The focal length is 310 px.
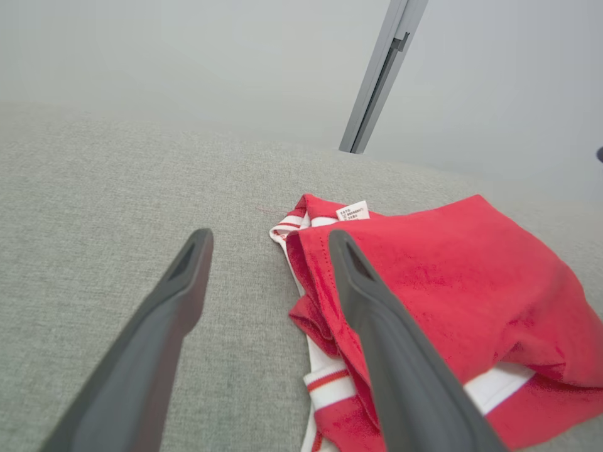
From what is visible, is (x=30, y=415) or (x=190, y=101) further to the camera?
(x=190, y=101)

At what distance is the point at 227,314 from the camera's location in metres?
0.179

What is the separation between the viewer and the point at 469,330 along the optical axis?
16.5 cm

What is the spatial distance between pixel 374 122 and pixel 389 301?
0.704 m

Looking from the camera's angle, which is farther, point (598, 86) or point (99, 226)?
point (598, 86)

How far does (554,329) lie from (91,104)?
829mm

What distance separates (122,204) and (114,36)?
1.747 ft

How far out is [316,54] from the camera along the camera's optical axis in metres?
0.609

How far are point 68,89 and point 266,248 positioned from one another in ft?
2.248

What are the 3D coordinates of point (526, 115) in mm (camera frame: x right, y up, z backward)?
(519, 255, -719)

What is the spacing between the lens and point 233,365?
16.0cm

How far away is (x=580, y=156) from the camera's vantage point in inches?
31.21

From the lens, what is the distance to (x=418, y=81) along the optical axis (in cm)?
66.2

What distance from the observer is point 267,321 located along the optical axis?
0.183 m

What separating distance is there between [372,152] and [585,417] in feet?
2.136

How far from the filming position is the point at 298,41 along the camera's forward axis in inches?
23.28

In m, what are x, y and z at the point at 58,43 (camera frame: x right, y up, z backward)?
(-0.484, 0.364, -0.552)

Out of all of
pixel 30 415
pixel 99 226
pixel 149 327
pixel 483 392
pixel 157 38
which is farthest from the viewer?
pixel 157 38

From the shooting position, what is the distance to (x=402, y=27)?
0.594m

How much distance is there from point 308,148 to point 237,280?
242 mm

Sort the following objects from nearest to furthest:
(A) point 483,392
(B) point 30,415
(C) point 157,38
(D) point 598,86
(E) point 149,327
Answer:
(E) point 149,327 < (B) point 30,415 < (A) point 483,392 < (C) point 157,38 < (D) point 598,86

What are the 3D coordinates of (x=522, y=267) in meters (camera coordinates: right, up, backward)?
(0.147, -0.028, -0.211)

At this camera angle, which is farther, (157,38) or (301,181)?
(157,38)
